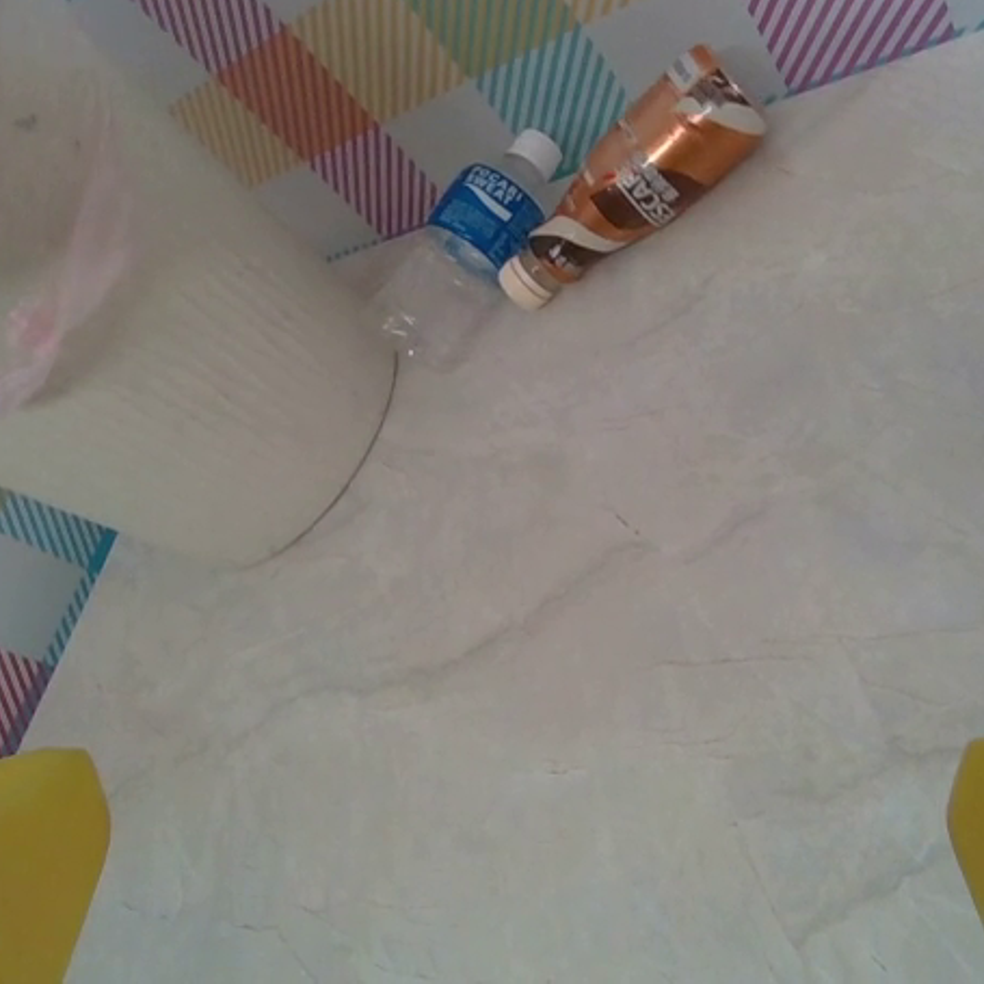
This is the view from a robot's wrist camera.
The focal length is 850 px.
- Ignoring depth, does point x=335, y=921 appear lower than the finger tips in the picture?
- yes
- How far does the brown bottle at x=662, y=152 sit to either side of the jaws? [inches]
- right: 2.9 in
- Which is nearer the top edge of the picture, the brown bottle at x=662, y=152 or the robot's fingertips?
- the brown bottle at x=662, y=152
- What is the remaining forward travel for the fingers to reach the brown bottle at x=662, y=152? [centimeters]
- roughly 39.5 cm
